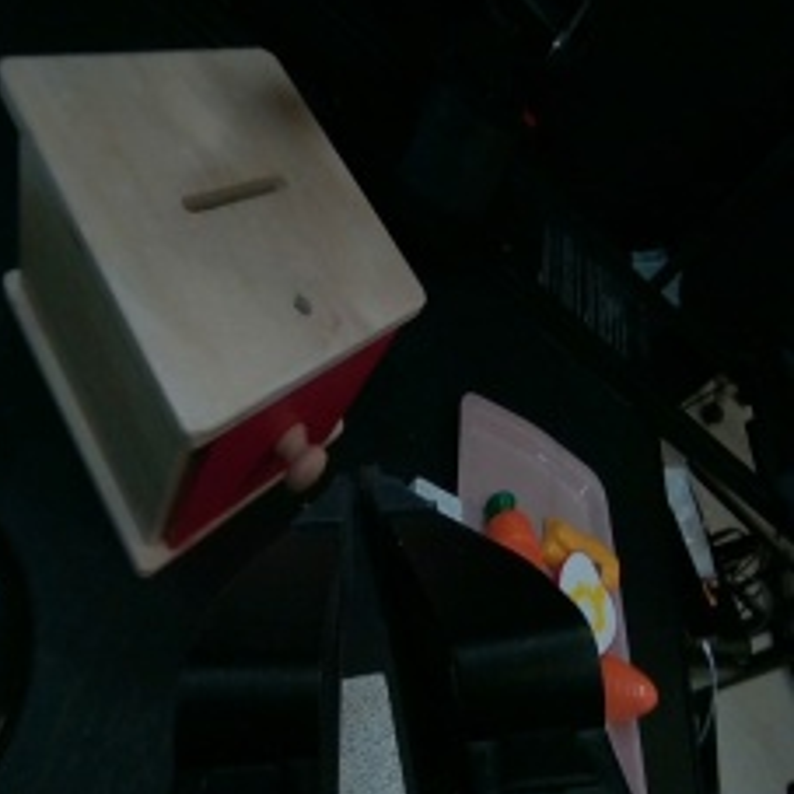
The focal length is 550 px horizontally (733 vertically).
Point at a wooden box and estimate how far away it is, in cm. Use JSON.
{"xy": [201, 288], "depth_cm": 19.7}
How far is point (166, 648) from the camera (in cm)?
23.3
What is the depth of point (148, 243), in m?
0.19
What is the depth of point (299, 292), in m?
0.22
